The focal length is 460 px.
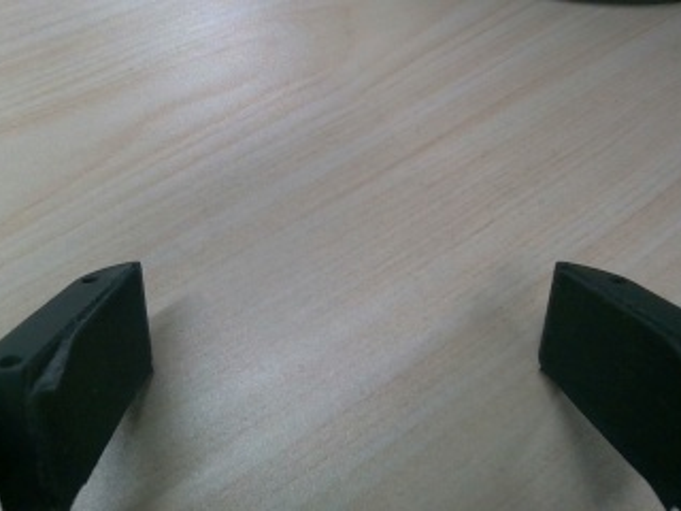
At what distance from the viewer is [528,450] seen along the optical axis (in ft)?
0.321

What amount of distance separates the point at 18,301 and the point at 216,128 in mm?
68

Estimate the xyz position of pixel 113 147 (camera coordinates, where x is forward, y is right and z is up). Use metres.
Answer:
(0.125, -0.064, 0.030)

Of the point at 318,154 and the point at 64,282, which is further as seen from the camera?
the point at 318,154

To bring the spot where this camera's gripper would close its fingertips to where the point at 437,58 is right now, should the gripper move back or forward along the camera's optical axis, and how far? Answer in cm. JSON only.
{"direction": "forward", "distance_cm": 3.7}

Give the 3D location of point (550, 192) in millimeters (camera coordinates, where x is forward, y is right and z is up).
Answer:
(129, 56, 17)

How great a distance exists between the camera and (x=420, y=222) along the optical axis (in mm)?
121

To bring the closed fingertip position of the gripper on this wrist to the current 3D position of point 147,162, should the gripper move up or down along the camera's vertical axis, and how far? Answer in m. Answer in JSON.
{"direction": "up", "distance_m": 0.033}

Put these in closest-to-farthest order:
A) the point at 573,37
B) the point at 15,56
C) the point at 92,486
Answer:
the point at 92,486 < the point at 15,56 < the point at 573,37

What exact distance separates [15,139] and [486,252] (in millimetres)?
133

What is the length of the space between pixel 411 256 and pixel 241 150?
55mm

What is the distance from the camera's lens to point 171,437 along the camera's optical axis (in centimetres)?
9.2

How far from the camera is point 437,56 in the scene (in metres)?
0.152

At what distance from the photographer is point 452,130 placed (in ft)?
0.449

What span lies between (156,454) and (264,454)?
22 mm

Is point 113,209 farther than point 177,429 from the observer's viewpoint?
Yes

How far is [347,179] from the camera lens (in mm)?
126

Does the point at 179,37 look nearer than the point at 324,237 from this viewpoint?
No

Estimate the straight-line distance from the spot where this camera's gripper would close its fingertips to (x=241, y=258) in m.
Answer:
0.025

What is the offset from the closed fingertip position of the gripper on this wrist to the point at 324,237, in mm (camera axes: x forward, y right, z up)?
(3, -4, 12)

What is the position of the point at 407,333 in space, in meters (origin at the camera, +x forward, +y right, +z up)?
(0.107, 0.015, -0.018)

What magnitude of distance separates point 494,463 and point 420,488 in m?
0.016

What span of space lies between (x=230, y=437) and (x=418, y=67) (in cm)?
12.1

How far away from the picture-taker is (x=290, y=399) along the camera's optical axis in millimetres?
98

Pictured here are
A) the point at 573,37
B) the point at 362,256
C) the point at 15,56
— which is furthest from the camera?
the point at 573,37

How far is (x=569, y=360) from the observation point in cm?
8.7

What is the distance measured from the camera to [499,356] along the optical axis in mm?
106
